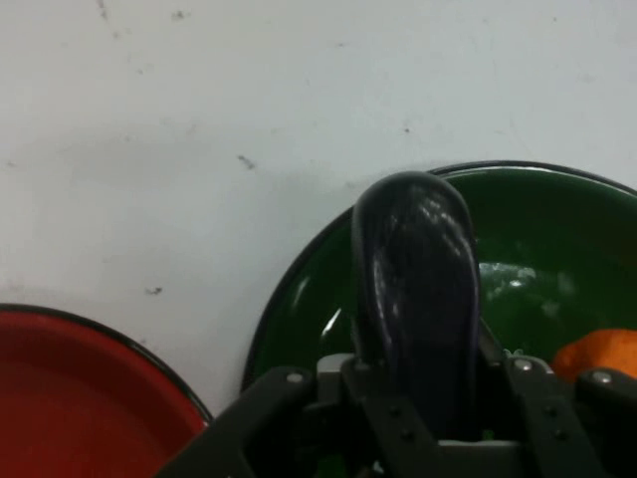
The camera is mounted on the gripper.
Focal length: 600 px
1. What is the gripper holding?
a dark purple eggplant
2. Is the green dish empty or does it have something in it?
it has an orange object in it
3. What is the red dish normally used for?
holding or serving food
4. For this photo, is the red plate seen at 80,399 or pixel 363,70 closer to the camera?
The red plate seen at 80,399, it seems.
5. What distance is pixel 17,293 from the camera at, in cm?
29.6 centimeters.
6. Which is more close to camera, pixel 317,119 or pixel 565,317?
Closer: pixel 565,317
